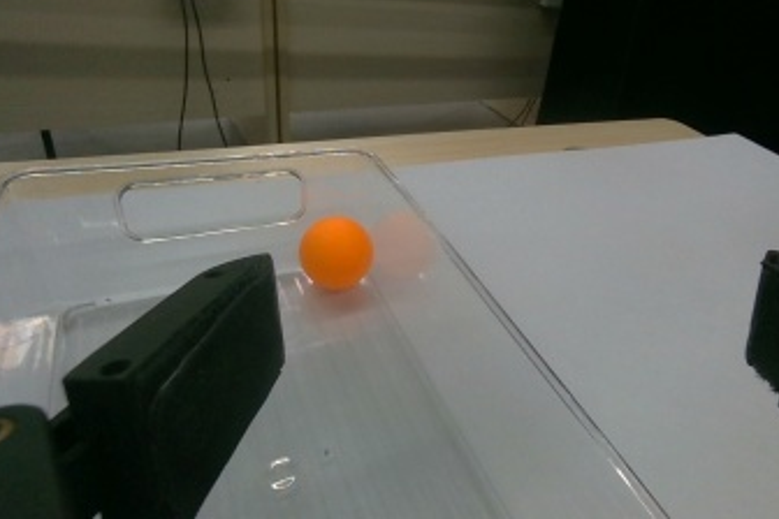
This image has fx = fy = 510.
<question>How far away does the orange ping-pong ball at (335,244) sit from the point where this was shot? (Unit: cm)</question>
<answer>That's 27cm.</answer>
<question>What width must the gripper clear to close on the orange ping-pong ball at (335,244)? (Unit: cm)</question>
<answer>Close to 4cm.</answer>
